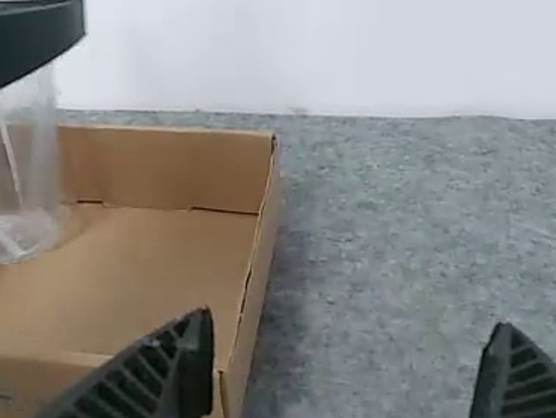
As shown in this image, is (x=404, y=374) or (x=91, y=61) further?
(x=91, y=61)

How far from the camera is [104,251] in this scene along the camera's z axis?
17.41 inches

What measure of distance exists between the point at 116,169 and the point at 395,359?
220 millimetres

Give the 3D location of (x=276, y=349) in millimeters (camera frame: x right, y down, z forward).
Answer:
(-1, 76, 371)

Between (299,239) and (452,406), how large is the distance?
0.501 feet

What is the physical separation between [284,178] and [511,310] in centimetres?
19.0

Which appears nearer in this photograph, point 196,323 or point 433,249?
point 196,323

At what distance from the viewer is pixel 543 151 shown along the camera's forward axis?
1.707ft

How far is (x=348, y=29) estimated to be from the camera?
553 mm

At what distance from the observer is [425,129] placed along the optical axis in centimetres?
55.6

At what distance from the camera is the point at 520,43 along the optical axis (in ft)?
1.801

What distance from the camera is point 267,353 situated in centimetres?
36.8

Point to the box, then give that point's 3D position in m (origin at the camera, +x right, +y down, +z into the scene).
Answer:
(103,284), at (-0.108, 0.046, 0.419)

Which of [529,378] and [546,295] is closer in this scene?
[529,378]

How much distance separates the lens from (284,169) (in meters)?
0.516

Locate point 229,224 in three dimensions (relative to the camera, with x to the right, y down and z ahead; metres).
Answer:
(-0.032, 0.010, 0.456)

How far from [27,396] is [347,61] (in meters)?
0.383

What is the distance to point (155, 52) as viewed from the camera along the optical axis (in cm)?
58.0
